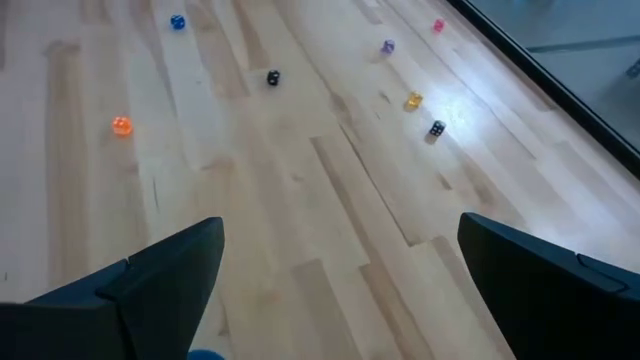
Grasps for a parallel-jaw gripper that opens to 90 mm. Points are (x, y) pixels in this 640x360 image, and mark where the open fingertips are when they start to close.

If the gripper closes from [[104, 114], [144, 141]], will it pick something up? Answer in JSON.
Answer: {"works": true}

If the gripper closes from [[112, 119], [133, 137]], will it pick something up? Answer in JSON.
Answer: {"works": true}

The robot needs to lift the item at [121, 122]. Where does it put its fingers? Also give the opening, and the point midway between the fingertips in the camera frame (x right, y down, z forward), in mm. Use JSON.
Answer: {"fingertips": [[102, 115], [145, 141]], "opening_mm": 60, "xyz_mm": [-202, -52, 335]}

